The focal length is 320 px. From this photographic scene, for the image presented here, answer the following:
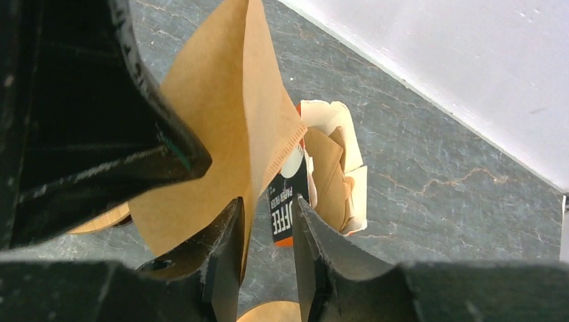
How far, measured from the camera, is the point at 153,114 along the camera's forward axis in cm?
9.3

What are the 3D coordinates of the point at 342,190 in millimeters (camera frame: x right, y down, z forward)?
(60, 30, 334)

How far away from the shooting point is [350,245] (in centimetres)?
9.1

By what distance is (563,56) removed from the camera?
44.9cm

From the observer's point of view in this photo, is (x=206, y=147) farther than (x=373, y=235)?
No

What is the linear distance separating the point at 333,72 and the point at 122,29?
49.6 cm

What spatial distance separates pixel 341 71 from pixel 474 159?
27.9 centimetres

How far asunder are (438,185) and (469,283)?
538mm

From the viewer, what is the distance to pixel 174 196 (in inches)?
5.67

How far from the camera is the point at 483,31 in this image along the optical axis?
46.8 cm

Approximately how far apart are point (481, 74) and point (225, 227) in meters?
0.556

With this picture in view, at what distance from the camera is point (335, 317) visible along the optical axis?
0.060 meters

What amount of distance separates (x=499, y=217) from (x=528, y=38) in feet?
0.909

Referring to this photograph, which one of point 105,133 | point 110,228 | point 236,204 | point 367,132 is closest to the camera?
point 105,133

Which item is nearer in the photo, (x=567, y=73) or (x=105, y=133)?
(x=105, y=133)

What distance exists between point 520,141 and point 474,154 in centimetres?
9.3

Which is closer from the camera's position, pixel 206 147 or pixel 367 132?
pixel 206 147

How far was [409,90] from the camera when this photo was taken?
568mm

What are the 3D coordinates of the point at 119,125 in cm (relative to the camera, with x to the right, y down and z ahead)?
(-4.8, -1.0, 9.2)

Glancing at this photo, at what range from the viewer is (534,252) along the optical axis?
536 mm

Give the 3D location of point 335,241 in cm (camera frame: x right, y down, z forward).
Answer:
(1.5, 2.3, 9.3)

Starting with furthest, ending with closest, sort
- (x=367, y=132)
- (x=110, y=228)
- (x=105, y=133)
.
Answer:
(x=367, y=132)
(x=110, y=228)
(x=105, y=133)

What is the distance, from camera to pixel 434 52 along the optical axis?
52.7cm
